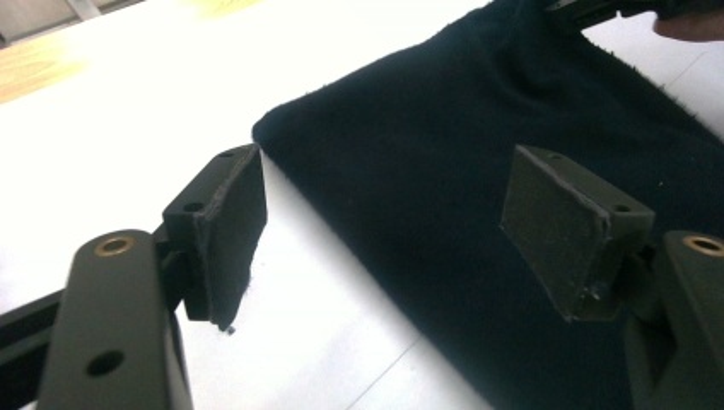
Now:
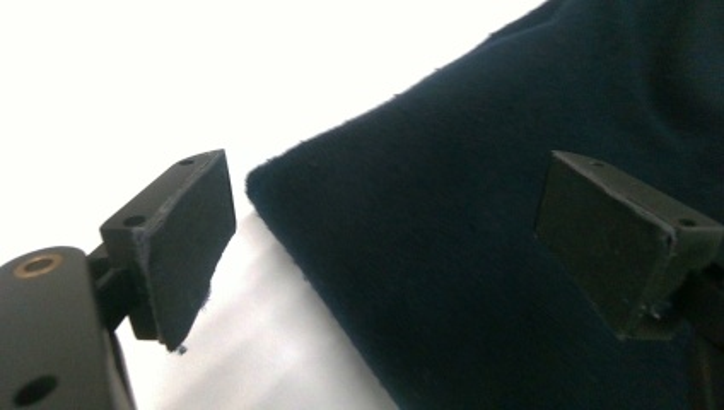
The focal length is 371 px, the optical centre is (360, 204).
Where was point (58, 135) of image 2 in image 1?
[152, 123]
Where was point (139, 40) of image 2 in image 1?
[199, 73]
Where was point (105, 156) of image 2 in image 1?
[178, 132]
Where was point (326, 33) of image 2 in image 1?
[313, 65]
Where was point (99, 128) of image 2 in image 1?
[175, 119]
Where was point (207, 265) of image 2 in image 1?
on the gripper
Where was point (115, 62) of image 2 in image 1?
[185, 85]
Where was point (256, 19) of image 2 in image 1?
[270, 60]
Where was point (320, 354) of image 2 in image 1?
[303, 233]
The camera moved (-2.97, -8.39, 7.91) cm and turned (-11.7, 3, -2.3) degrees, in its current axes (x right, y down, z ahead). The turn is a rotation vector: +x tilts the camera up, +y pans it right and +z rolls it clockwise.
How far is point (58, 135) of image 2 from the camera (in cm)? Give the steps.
Match in image 1: (152, 123)
Lens distortion: small
With the camera's turn undone = (152, 123) rotated by (11.7, -3, 2.3) degrees = (114, 24)
Disparity in y = 24 - 135 = -111 px
Pixels from centre = 24 - 204 = -180 px
Depth = (focal length * move down - pixels from centre * move ahead) / disparity = (371 * (-8.39) - (-180) * 7.91) / (-111) = (-3112.69 - (-1423.8)) / (-111) = -1688.89 / (-111) = 15.2 cm
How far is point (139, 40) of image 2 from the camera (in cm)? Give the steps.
Match in image 1: (199, 73)
Lens distortion: small
With the camera's turn undone = (199, 73) rotated by (11.7, -3, 2.3) degrees = (165, -33)
Disparity in y = -33 - 40 = -73 px
Pixels from centre = -33 - 204 = -237 px
Depth = (focal length * move down - pixels from centre * move ahead) / disparity = (371 * (-8.39) - (-237) * 7.91) / (-73) = (-3112.69 - (-1874.67)) / (-73) = -1238.02 / (-73) = 17.0 cm
